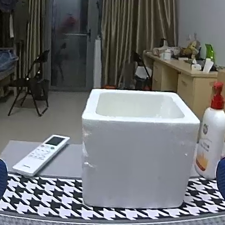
Give your best guess for how wide the open white foam box at (137, 148) is. I need it in meters. 0.171 m.
